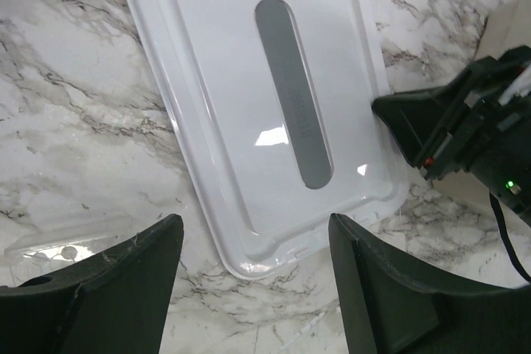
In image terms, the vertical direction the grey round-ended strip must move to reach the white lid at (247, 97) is down.
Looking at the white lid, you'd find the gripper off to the right in this shot.
